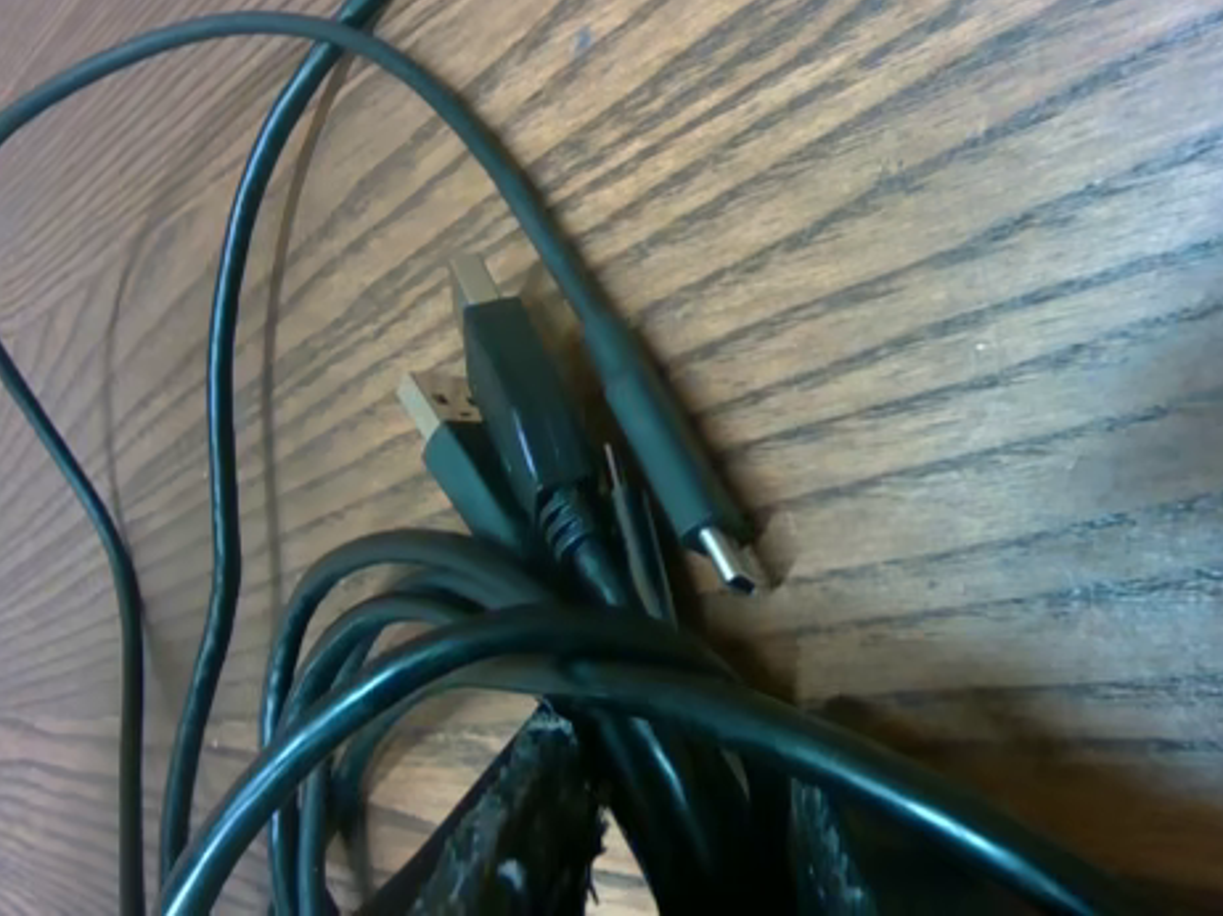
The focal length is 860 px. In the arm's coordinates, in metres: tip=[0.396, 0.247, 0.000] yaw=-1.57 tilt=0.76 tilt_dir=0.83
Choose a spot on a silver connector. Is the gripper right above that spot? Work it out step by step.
Silver connector: at (731, 559)
Going straight down, the gripper lands at: (702, 750)
Error right in the picture ≈ 0.001 m
Error up in the picture ≈ 0.021 m
Picture right, in the arm's axes = (cos(yaw), sin(yaw)) = (cos(-1.57), sin(-1.57)) = (0.001, -1.000)
Picture up, in the arm's axes = (-sin(yaw), cos(yaw)) = (1.000, 0.001)
Move = error right × picture right + error up × picture up = 0.001 × (0.001, -1.000) + 0.021 × (1.000, 0.001) = (0.021, -0.001) m
Goal = tip + move = (0.396, 0.247) + (0.021, -0.001) = (0.417, 0.246) m
Length of the move = √(0.021² + (-0.001)²) = 0.021 m
Lined up (within 0.02 m)? 0.021 ≥ 0.02, so no
